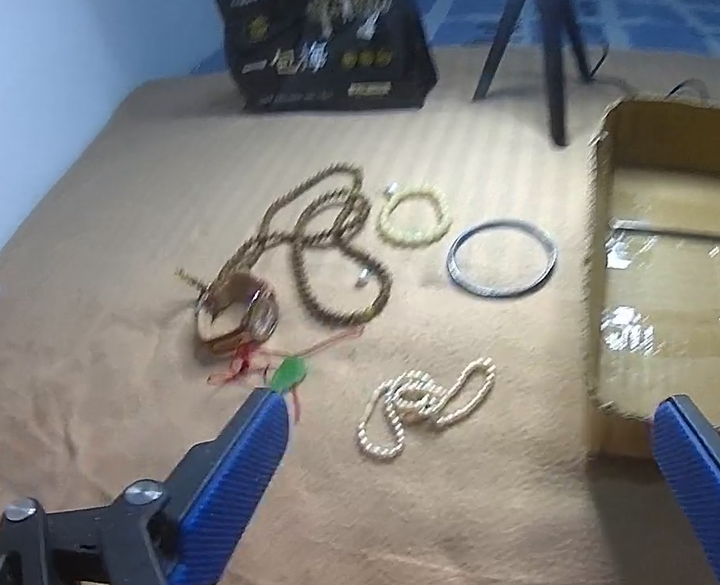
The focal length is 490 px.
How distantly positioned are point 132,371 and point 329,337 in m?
0.16

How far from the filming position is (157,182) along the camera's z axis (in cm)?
51.1

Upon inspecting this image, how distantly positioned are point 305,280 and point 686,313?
25.4 centimetres

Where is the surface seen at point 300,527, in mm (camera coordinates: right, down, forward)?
(-36, 123, 236)

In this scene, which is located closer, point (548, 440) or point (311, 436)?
point (548, 440)

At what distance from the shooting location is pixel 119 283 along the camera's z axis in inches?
16.12

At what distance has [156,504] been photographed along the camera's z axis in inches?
2.92

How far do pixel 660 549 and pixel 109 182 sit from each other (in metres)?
0.64

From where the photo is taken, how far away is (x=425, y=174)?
401mm

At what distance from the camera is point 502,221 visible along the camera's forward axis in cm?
33.9

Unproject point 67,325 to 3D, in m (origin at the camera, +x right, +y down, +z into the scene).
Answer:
(-0.274, 0.034, 0.394)

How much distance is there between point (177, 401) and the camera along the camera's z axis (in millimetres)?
310

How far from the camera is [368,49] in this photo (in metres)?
0.46

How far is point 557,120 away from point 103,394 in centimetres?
44.2

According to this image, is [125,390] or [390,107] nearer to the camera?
[125,390]

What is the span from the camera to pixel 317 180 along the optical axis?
430 millimetres

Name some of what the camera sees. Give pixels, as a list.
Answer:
- pearl necklace (427, 408)

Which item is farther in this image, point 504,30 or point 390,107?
point 390,107
